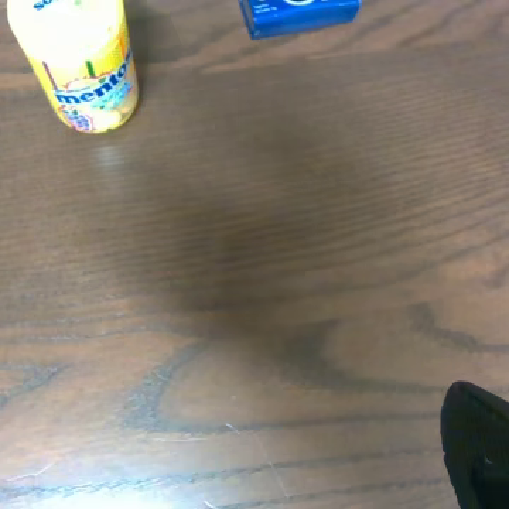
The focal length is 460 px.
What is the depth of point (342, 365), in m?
0.261
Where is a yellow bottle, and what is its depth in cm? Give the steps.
Location: (78, 64)
Edge pixels: (32, 70), (131, 53)
Apparent size = √((131 − 32)² + (70 − 53)²) = 100 px
Real size ≈ 5.3 cm
Distance from the camera = focal length × real size / apparent size = 460 × 5.3 / 100 = 24.4 cm
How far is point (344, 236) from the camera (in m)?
0.283
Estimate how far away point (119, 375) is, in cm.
25.7
